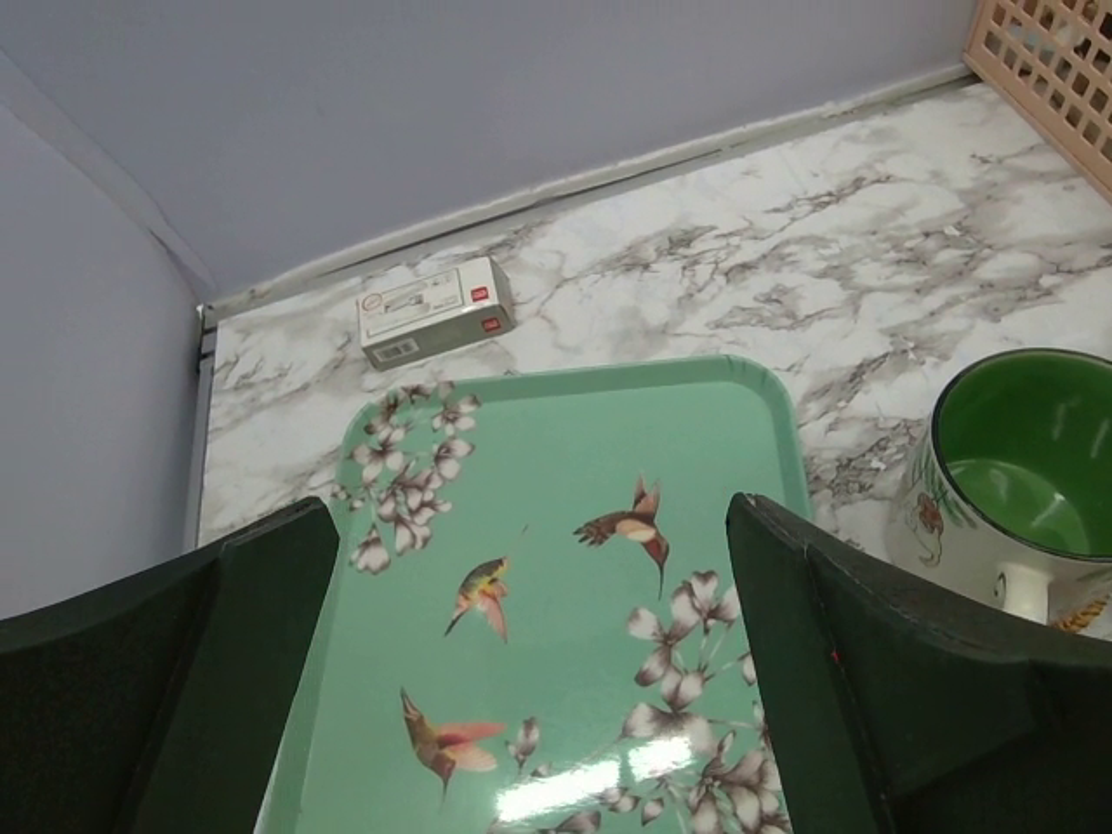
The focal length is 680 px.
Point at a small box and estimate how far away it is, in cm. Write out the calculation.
Position in the image: (419, 320)
Opposite edges: (360, 336), (507, 290)
Span in pixels = √((507 - 360)² + (336 - 290)²) = 154 px
Physical span ≈ 11.7 cm
Depth = focal length · physical span / span in pixels = 680 · 11.7 / 154 = 51.7 cm
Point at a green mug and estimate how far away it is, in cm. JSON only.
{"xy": [1039, 482], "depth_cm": 36.6}
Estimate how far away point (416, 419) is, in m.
0.499
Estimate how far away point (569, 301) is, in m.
0.533
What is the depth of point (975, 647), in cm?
6.7
